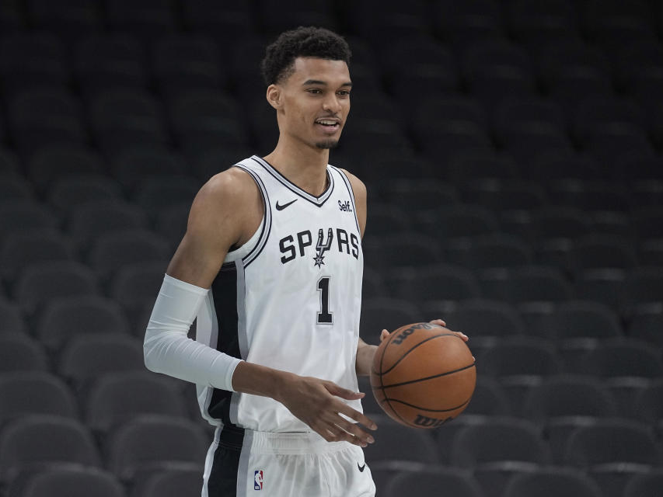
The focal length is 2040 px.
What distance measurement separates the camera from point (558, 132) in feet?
55.9

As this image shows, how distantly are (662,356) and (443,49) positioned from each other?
6797 millimetres

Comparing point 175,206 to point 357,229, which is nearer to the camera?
point 357,229

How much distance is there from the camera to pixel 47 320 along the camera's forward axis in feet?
36.8

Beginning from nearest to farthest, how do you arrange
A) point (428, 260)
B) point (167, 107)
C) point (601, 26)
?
1. point (428, 260)
2. point (167, 107)
3. point (601, 26)

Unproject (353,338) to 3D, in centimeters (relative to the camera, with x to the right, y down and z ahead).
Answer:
(6, 23, 525)

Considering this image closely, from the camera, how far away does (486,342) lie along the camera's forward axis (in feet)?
39.1

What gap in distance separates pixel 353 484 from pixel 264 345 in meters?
0.43

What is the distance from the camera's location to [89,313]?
37.4ft

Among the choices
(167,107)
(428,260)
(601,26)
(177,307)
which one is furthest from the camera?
(601,26)

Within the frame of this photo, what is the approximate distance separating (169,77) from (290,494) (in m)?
12.2

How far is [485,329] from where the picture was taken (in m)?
12.2

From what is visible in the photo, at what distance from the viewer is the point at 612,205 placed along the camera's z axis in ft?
50.8

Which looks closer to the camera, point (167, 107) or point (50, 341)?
point (50, 341)

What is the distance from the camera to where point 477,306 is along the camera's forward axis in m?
12.3

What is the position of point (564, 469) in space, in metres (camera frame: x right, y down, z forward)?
(1.03, 0.97, 8.99)

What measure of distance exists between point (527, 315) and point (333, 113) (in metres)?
7.81

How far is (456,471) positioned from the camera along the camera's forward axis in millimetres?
8773

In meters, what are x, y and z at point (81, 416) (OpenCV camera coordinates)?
(-1.22, 0.82, 9.95)

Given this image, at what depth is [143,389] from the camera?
33.2ft

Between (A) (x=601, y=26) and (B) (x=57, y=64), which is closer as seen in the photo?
(B) (x=57, y=64)

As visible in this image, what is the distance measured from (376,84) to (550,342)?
19.6 ft

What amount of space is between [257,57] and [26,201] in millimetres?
4534
